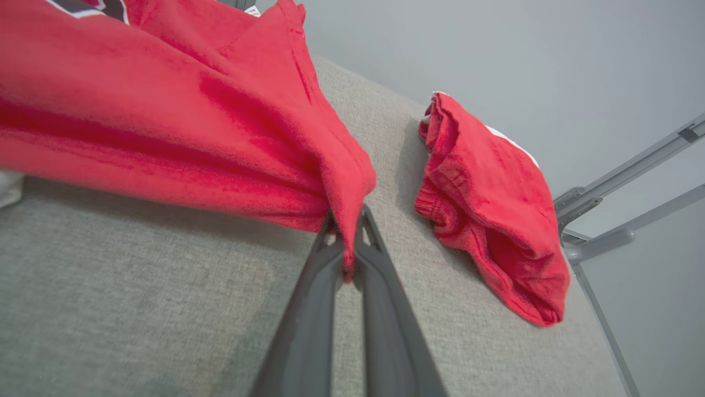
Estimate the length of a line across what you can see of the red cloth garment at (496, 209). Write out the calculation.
Physical size ≈ 12.9 cm
Endpoints: (426, 141), (569, 280)
Apparent size = √((569 - 426)² + (280 - 141)²) = 199 px
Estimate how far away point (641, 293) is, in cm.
63.8
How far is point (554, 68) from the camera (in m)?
0.542
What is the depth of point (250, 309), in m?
0.109
